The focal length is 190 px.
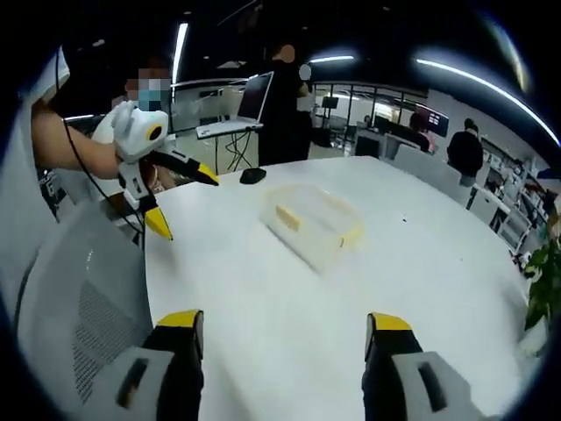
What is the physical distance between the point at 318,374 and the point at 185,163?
13.92 inches

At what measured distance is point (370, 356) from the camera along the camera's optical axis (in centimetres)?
6.9

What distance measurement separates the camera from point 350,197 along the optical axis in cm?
50.3

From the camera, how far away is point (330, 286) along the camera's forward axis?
0.860 ft

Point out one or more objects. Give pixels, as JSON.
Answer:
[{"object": "grey mesh chair", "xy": [79, 298]}, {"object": "container", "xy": [314, 221]}]

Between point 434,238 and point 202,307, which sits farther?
point 434,238

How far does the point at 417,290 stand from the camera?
243 mm

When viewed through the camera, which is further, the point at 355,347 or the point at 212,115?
the point at 212,115

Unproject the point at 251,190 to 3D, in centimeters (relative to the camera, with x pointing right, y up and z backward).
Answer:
(-8.6, 9.3, -50.7)

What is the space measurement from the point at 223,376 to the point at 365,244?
331 millimetres

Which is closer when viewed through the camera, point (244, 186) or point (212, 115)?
point (244, 186)

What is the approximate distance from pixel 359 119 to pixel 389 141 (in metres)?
3.105

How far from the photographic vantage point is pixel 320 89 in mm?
4035

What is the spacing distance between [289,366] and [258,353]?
0.040 metres

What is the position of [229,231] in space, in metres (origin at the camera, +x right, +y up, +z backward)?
(-0.105, -0.014, -0.359)

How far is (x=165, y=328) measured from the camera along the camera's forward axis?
2.73 inches

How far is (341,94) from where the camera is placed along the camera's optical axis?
383.7cm

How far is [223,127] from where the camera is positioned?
0.687 m
